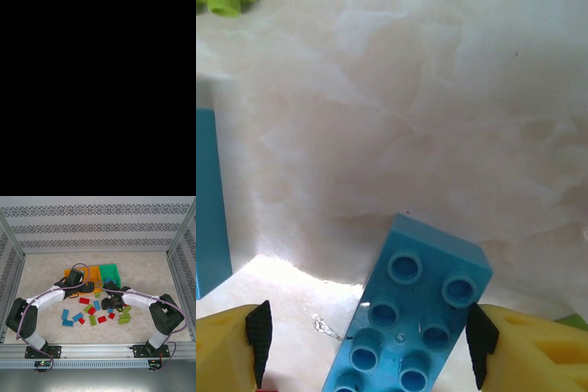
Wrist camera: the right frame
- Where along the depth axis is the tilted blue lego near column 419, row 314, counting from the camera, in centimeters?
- Approximately 9.7cm
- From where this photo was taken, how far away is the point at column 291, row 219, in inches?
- Approximately 4.5in
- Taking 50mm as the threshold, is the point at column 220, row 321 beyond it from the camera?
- Yep
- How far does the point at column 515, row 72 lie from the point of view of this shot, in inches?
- Approximately 3.9in
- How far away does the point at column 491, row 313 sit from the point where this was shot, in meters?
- Approximately 0.084m
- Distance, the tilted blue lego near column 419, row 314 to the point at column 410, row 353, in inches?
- Approximately 0.6in
